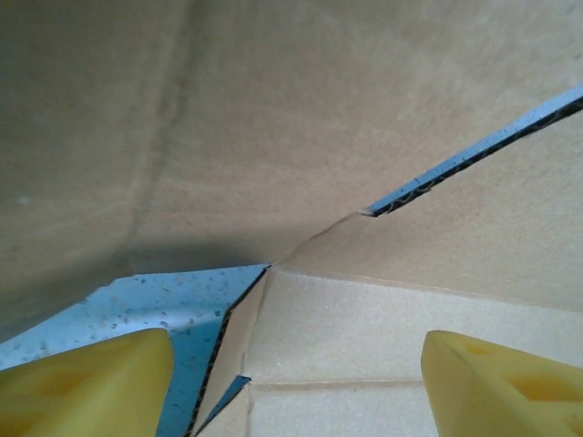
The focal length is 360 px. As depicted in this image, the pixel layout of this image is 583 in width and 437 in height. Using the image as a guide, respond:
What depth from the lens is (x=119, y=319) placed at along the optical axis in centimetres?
15.7

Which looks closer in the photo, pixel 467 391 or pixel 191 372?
pixel 467 391

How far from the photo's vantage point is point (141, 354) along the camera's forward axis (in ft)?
0.254

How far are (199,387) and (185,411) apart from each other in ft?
0.035

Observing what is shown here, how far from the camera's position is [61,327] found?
146 millimetres

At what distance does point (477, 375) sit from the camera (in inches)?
2.63

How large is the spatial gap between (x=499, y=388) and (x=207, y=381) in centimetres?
13.4

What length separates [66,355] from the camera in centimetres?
7.4

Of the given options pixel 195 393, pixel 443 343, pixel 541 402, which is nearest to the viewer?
pixel 541 402

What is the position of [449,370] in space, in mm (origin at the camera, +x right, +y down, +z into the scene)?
(35, 34, 78)

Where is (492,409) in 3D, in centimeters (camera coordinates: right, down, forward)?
(3.5, 3.4, 6.2)

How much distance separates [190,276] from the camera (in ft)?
0.579

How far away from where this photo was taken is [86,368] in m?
0.070

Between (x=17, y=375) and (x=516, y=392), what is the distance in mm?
91

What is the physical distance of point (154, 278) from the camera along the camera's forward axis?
16.9cm

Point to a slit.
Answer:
[474, 159]

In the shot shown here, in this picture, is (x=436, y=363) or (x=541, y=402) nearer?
(x=541, y=402)
